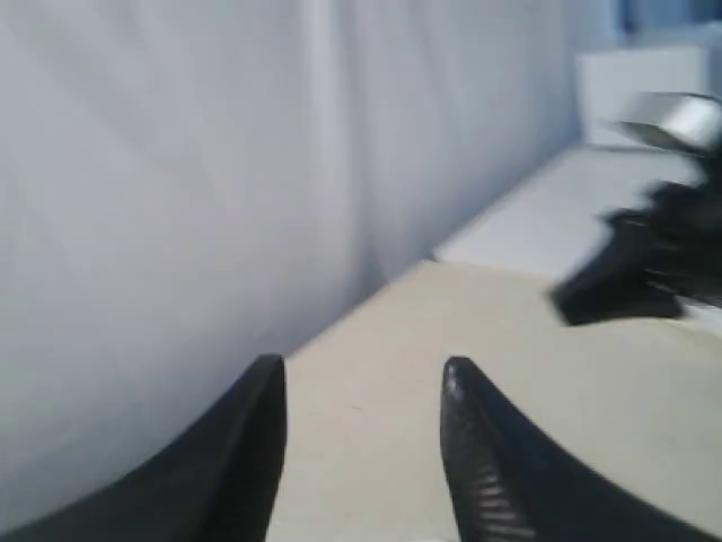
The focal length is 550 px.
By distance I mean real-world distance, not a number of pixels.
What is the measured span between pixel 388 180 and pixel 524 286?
0.32m

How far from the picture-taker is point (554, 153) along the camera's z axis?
1501mm

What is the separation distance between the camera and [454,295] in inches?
40.09

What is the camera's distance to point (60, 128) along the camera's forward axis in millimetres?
654

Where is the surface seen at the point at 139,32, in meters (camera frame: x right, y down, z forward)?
(-0.274, -0.265, 0.698)

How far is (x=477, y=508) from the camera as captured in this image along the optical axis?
89 millimetres

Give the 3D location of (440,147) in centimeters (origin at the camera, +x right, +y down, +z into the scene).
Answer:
(17.1, -20.6, 116.7)

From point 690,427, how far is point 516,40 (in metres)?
0.96

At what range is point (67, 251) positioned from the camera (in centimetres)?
67.8

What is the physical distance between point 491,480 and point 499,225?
122.3 cm

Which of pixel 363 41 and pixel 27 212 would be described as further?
pixel 363 41

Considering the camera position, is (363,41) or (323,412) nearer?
(323,412)

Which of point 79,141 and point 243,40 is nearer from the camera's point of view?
point 79,141

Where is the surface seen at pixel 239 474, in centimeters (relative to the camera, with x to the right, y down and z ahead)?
(-1.7, 3.3, 8.1)

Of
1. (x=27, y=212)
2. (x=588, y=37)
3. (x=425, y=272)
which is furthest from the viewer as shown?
(x=588, y=37)

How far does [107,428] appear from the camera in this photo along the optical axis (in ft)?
2.44

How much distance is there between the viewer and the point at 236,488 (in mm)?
79

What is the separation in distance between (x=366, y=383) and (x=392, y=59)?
58.6cm

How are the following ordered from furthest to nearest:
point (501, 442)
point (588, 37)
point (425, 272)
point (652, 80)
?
point (588, 37)
point (652, 80)
point (425, 272)
point (501, 442)

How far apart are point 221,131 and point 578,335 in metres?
0.60

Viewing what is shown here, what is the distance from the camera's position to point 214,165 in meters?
0.80

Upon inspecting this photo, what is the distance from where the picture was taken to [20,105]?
0.62 meters

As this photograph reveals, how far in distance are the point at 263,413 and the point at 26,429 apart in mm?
724
